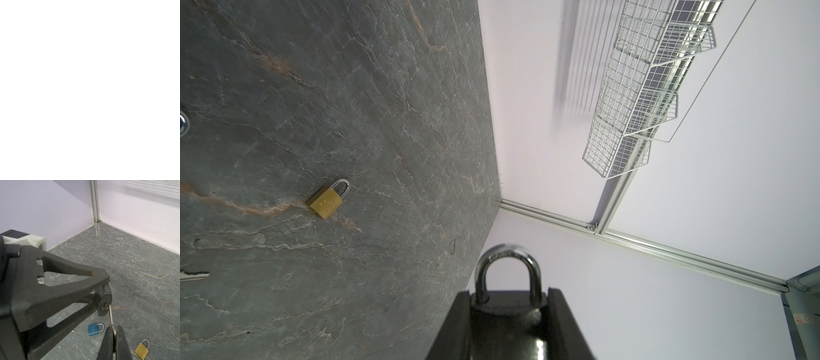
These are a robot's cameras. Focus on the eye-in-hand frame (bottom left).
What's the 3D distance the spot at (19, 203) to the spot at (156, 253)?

58.5 cm

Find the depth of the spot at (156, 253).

47.5 cm

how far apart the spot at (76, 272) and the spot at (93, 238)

52.6 cm

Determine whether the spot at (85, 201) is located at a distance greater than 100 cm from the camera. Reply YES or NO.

NO

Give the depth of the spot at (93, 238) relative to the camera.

62.0 cm

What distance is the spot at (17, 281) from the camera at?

8.0 cm

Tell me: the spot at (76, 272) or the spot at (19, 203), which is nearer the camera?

the spot at (76, 272)

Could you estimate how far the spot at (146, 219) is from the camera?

52.0 cm

